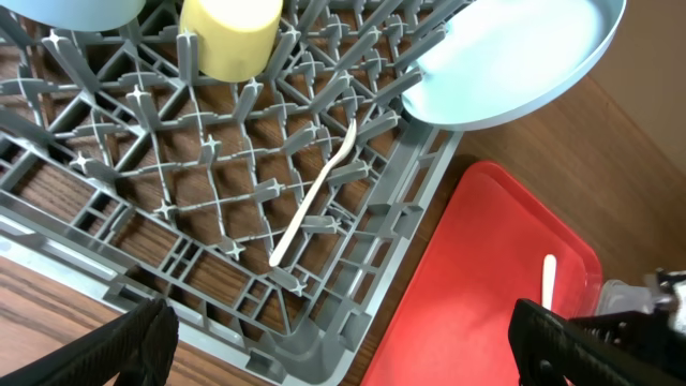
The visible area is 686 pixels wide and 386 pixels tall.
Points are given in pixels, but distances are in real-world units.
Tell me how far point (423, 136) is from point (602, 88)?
0.429 m

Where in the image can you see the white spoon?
(309,202)

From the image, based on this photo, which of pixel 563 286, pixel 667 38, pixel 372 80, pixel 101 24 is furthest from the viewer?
pixel 667 38

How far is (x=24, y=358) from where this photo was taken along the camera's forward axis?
25.7 centimetres

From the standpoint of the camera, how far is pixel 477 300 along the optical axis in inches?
16.94

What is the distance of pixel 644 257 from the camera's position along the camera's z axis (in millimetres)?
577

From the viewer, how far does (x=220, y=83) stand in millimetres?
323

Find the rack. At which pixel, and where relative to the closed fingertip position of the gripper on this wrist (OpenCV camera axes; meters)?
(354,332), offset (0.009, 0.073, 0.172)

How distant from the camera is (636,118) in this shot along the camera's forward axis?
0.596 metres

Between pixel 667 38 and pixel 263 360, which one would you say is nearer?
pixel 263 360

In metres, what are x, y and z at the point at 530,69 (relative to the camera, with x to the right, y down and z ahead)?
(0.147, -0.098, 0.272)

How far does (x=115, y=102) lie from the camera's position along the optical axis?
283 millimetres

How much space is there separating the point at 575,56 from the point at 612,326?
1.069ft

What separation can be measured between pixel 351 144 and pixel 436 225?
0.155 metres

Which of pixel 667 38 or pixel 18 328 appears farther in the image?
pixel 667 38

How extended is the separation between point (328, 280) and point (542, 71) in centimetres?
26.0

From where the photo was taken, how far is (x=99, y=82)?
0.882 feet

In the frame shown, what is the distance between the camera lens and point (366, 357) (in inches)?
14.47

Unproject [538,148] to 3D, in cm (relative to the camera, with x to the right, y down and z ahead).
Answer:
(27.9, -6.5, 49.5)

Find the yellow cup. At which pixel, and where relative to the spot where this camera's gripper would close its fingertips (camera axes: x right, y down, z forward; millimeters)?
[232, 39], offset (-76, -141, 144)
